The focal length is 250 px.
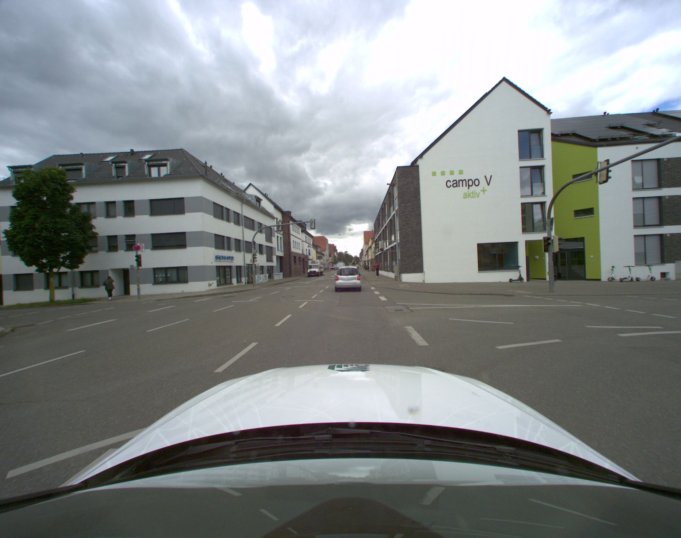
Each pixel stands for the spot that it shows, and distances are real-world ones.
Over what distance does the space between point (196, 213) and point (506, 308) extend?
21.8m

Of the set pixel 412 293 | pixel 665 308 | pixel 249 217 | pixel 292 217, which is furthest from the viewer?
pixel 292 217

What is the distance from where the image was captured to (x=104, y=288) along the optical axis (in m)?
20.7

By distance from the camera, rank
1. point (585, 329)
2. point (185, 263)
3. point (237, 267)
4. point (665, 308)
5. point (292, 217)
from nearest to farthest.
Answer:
1. point (585, 329)
2. point (665, 308)
3. point (185, 263)
4. point (237, 267)
5. point (292, 217)

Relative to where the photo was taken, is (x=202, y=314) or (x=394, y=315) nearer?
(x=394, y=315)

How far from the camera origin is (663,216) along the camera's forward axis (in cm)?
1979

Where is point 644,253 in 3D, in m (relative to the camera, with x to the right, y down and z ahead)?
(23.52, -1.12, 20.00)

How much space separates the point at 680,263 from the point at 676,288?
1007 cm

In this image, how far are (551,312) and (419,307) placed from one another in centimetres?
380

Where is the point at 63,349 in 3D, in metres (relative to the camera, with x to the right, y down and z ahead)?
(-6.07, 1.75, 5.49)

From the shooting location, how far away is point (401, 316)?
7565 mm

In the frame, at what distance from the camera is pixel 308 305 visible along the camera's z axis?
10180 mm

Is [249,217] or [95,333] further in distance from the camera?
[249,217]

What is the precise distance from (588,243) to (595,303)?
15.9 m

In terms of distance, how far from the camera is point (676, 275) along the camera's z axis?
1972 centimetres

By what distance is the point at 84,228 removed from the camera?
18.8 m

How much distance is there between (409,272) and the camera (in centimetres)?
2098

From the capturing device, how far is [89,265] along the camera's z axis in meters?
20.7

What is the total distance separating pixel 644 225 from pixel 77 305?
41394mm

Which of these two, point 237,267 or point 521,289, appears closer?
point 521,289

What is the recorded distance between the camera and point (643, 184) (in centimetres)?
1993

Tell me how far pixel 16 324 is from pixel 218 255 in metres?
12.9

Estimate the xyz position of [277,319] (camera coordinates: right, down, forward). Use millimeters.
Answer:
(-2033, 1517, 7596)
